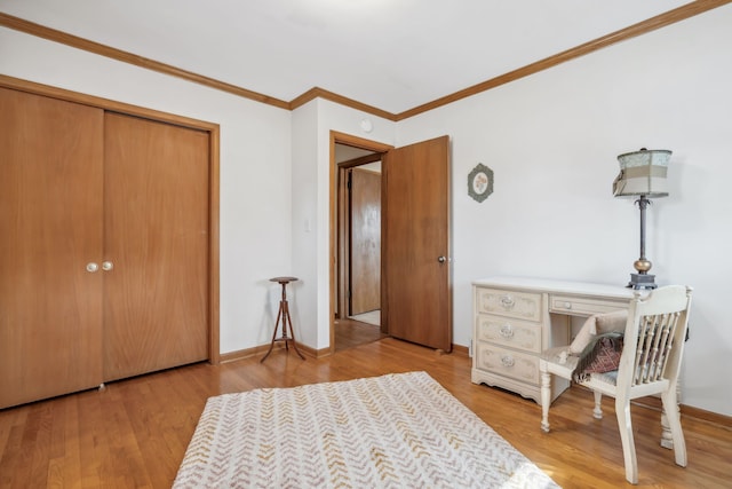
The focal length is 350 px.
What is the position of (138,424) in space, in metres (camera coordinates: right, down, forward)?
(-1.35, 1.07, 2.09)

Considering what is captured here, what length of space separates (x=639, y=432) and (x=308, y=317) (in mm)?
2551

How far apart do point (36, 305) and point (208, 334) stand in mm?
1197

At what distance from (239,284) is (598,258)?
9.65 feet

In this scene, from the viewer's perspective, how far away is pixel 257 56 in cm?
268

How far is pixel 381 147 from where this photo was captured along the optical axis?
3822 millimetres

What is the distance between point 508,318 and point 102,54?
11.4 ft

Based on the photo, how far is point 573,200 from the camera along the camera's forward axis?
2.64 meters

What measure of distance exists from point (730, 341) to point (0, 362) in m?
4.42

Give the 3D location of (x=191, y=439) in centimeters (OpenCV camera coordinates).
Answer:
(-96, 106, 192)

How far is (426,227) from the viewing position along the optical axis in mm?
3520

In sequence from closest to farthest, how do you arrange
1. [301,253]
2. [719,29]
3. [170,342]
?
[719,29], [170,342], [301,253]

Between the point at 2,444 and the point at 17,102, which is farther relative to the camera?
the point at 17,102

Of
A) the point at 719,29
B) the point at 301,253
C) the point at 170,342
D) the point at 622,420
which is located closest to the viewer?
the point at 622,420

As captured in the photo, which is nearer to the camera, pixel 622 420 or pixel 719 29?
pixel 622 420

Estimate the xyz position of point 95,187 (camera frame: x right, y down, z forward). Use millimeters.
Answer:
(-1939, -410, 2512)

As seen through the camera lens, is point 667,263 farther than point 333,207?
No

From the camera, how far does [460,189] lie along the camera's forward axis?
11.1 ft

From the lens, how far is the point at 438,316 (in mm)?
3424

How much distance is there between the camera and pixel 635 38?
2.35 meters

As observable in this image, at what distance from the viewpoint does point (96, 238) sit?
252 centimetres

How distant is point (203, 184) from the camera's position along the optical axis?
3076mm

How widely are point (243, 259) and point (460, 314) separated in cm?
213
